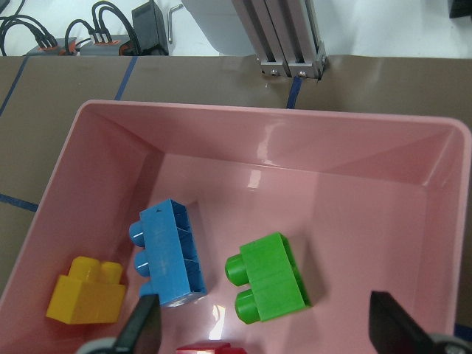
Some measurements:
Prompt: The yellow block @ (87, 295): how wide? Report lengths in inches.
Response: Probably around 2.6 in.

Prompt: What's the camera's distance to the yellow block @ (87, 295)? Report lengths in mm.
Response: It's 313 mm away.

